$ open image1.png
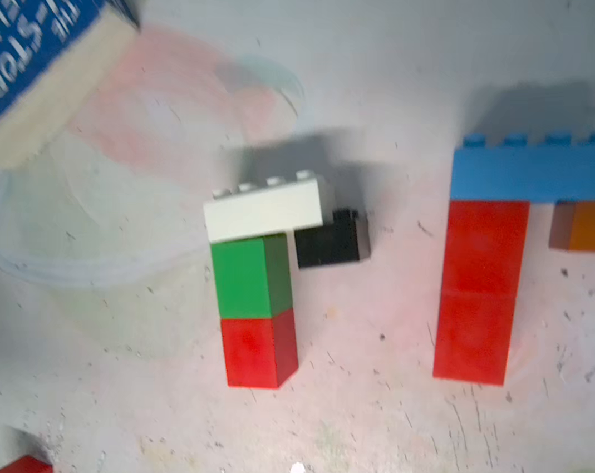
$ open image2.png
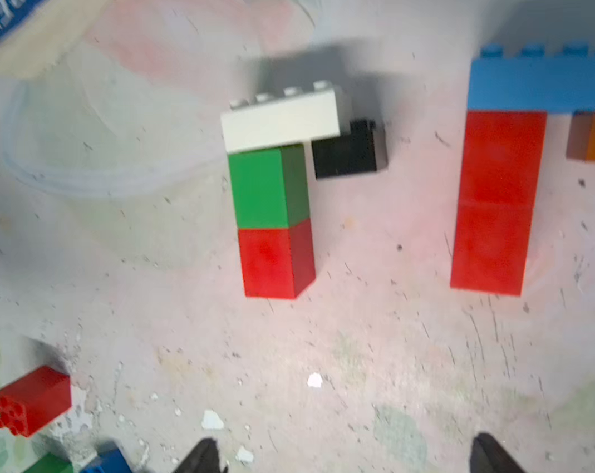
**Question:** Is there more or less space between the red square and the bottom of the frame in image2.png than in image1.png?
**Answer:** more

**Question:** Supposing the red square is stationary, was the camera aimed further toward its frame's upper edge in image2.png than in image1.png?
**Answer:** no

